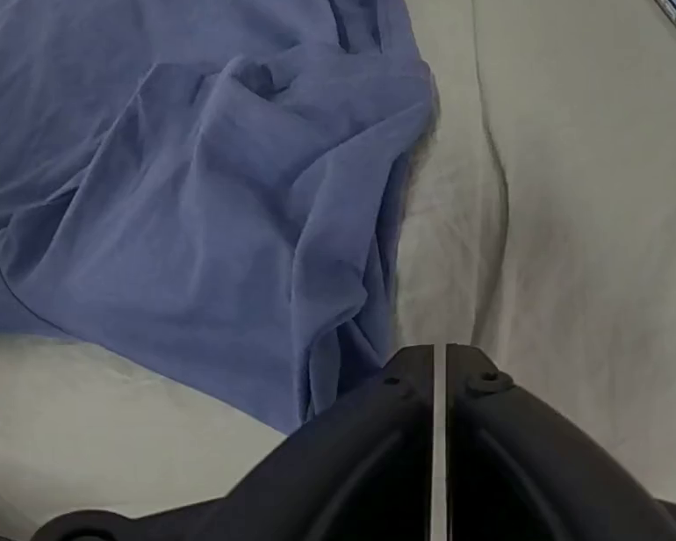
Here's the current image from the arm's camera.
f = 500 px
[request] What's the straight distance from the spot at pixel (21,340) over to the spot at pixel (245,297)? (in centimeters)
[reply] 14.1 centimeters.
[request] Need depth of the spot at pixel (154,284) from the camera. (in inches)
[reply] 8.2 inches.
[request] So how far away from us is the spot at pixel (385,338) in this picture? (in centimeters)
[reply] 18.0 centimeters.
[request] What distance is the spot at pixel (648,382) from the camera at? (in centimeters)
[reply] 15.1 centimeters.
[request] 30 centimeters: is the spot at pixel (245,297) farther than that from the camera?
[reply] No.
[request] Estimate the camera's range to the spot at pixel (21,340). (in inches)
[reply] 9.2 inches.
